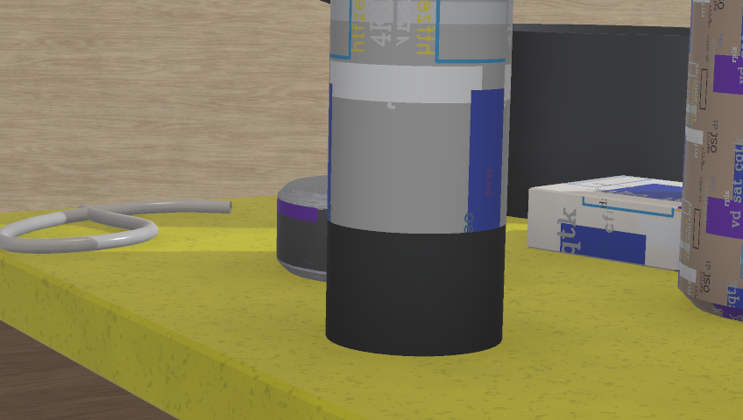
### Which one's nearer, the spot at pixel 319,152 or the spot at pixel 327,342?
The spot at pixel 327,342 is in front.

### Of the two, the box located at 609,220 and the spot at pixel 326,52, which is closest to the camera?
The box located at 609,220, it seems.

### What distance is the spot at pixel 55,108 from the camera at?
Looks like 3.92 metres.

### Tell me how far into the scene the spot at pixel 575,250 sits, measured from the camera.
Estimated at 0.71 metres.

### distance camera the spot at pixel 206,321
About 0.56 metres from the camera.

